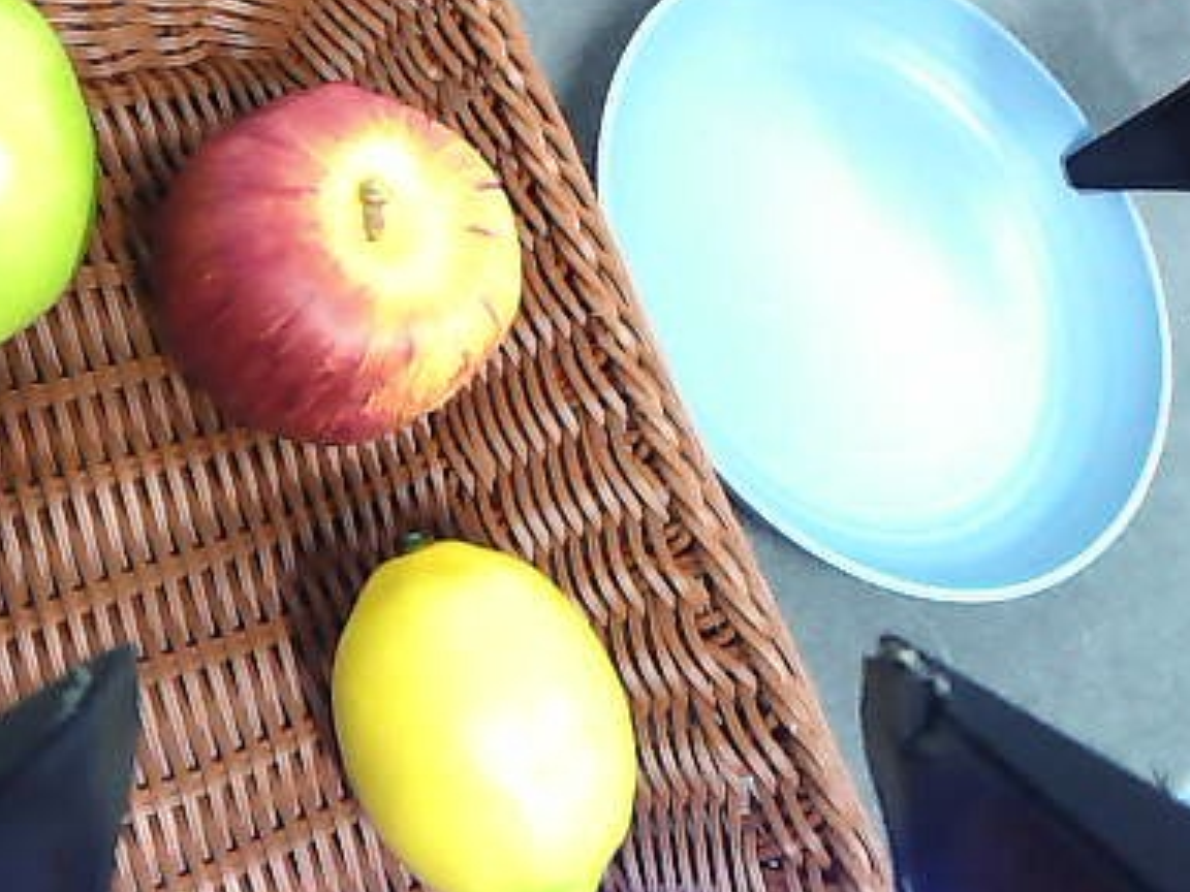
Of the pair the apple at pixel (336, 264) and the basket at pixel (159, 466), the one farther out is the basket.
To fit around the apple at pixel (336, 264), the fingers should spread 3 in.
Relative to the camera, the lemon at pixel (478, 729) sits at a depth of 11 in.
